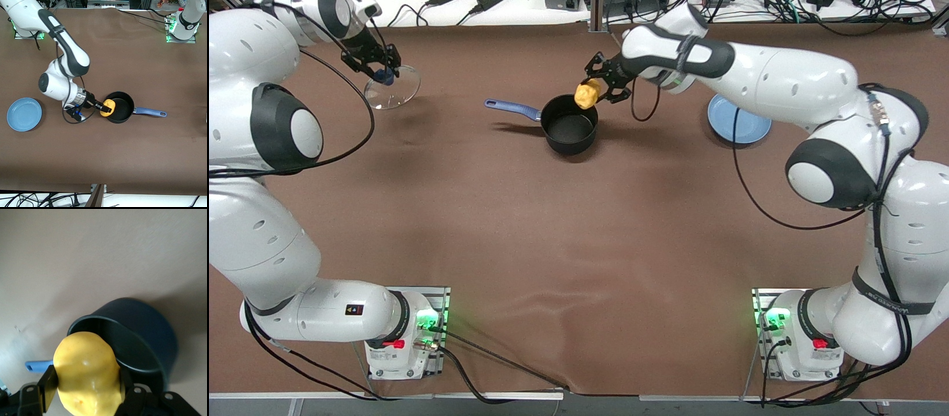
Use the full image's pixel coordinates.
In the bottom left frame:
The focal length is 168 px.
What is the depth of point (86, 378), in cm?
13.0
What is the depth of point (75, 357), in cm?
13.3
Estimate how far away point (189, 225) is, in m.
0.198
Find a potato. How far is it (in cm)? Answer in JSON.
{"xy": [86, 375], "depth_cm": 13.0}
